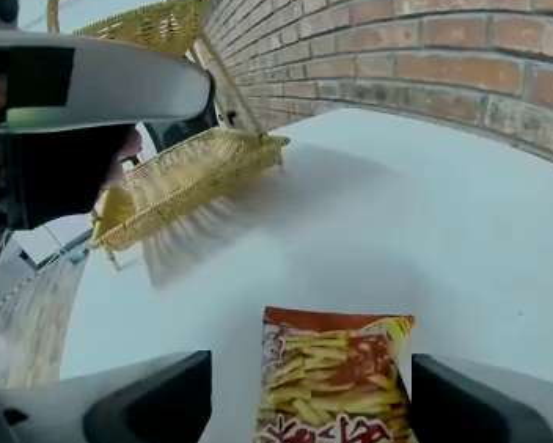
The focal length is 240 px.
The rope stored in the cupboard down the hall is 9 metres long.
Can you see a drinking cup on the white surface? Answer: No, there is no drinking cup on the white surface.
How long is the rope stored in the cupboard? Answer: 9 metres
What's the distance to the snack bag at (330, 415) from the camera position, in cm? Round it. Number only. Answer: 7
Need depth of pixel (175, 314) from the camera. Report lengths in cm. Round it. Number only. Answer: 18
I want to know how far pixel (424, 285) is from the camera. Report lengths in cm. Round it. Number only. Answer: 14
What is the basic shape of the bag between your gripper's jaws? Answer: Rectangular
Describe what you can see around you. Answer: A colourful red and yellow snack bag lies on a white surface between the gripper's jaws. A yellowish woven basket rack stands further back on the left, and a brick wall runs behind the surface.
